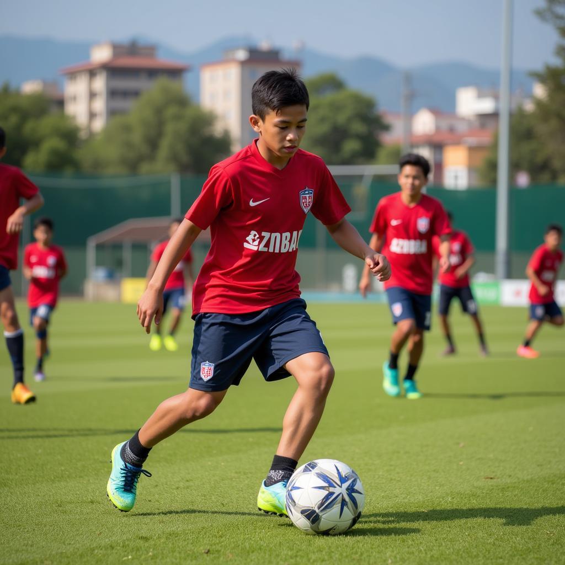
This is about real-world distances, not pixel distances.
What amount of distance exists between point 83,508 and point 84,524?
0.30 meters

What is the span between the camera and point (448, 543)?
158 inches

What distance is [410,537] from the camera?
13.5ft

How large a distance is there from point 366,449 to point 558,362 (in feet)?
22.5

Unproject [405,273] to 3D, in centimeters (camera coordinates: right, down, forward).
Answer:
(125, -9, 873)

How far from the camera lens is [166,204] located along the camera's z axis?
32.5m

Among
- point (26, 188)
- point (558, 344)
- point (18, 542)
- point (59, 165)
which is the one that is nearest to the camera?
point (18, 542)

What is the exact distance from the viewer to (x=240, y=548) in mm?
3926

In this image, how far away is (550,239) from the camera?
12.7m

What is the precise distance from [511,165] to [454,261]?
188 feet

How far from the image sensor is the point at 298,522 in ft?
13.7

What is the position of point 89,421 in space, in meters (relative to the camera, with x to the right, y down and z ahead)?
(-1.68, 1.22, 7.48)

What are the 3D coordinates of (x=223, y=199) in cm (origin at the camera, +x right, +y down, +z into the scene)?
(-30, -42, 439)

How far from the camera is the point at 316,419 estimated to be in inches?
171

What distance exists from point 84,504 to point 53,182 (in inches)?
1113

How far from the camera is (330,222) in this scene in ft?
15.8

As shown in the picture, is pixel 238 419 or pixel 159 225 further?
pixel 159 225

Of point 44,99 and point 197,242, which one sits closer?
point 197,242

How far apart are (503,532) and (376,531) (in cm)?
62

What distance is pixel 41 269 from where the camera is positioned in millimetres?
10875

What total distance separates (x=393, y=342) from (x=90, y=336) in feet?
30.2

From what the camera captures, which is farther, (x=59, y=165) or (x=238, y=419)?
(x=59, y=165)

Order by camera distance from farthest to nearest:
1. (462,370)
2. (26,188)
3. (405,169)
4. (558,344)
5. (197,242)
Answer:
(197,242)
(558,344)
(462,370)
(405,169)
(26,188)
